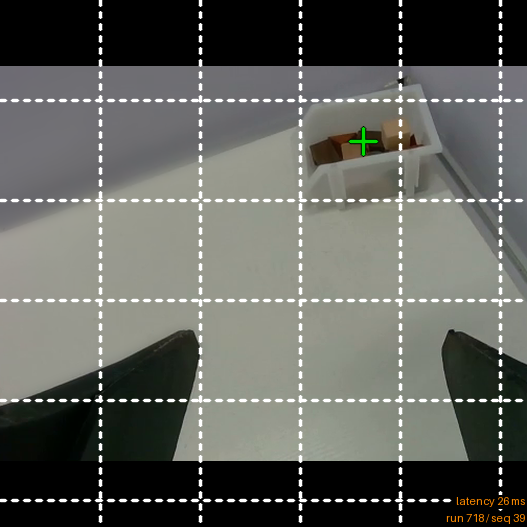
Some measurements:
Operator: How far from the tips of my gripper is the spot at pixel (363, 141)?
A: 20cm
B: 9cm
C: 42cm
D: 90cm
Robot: C
